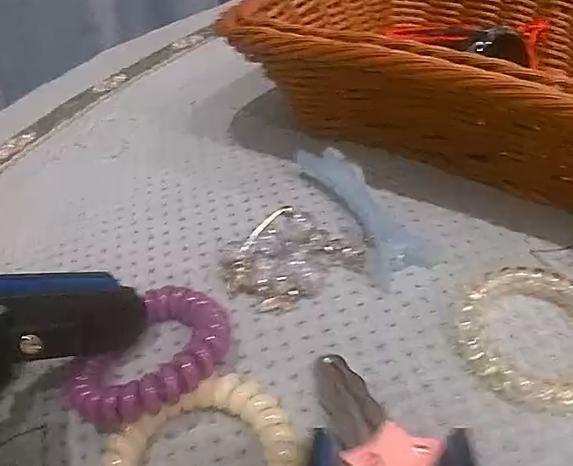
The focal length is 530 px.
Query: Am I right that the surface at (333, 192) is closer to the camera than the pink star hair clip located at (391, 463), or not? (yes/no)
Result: no
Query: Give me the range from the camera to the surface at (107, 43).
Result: 56.2 centimetres.
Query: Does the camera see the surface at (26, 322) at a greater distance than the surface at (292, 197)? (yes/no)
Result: no
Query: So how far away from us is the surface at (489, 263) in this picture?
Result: It's about 16.9 centimetres away.
